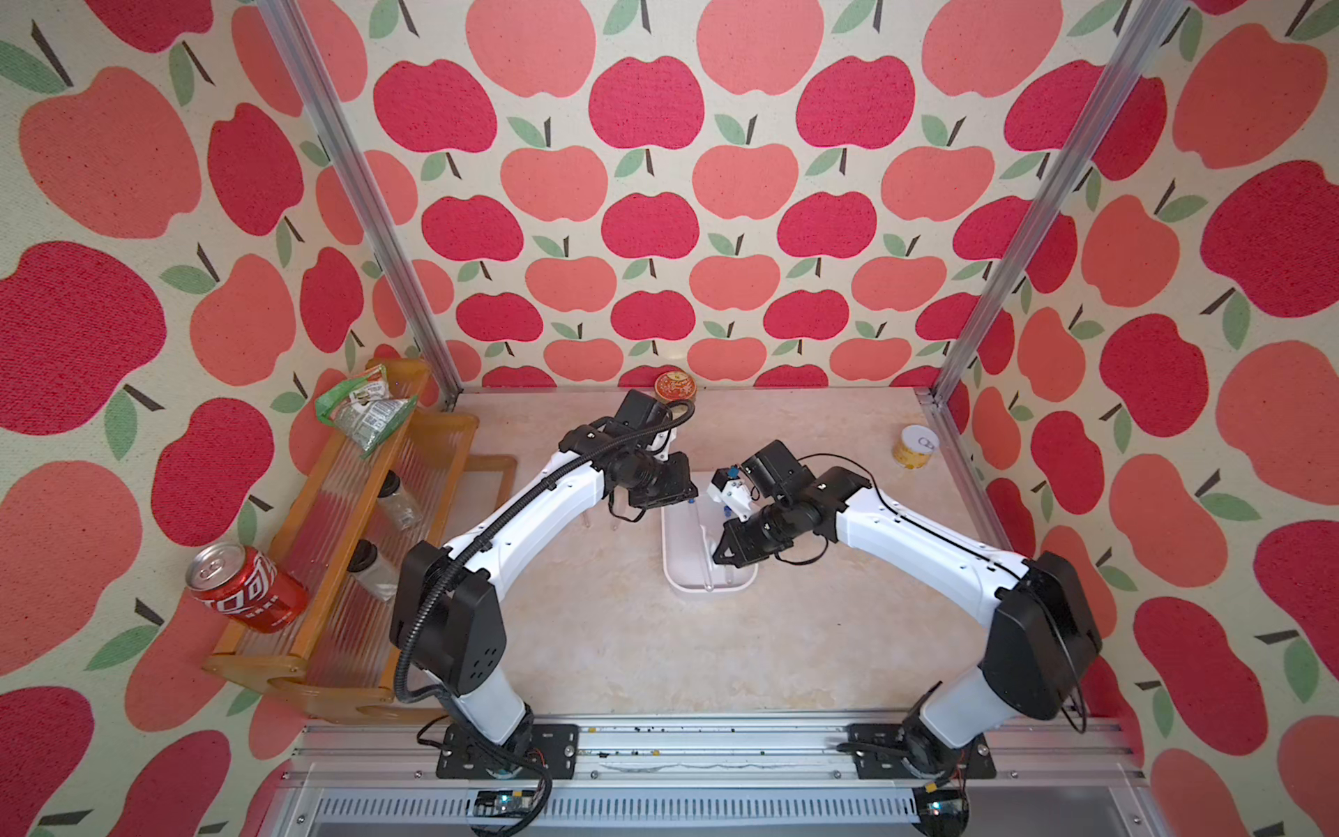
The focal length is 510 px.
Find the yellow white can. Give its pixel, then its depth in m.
(916, 445), 1.053 m
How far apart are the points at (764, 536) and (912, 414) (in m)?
0.67
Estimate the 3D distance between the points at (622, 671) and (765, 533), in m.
0.35
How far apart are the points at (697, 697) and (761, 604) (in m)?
0.19
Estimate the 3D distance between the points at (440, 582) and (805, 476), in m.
0.45
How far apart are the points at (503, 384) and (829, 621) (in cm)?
90.5
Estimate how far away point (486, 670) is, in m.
0.49
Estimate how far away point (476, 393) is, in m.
1.25
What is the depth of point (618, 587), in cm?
92.0
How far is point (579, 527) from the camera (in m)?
0.99
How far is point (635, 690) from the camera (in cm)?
81.1
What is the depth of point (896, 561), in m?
0.55
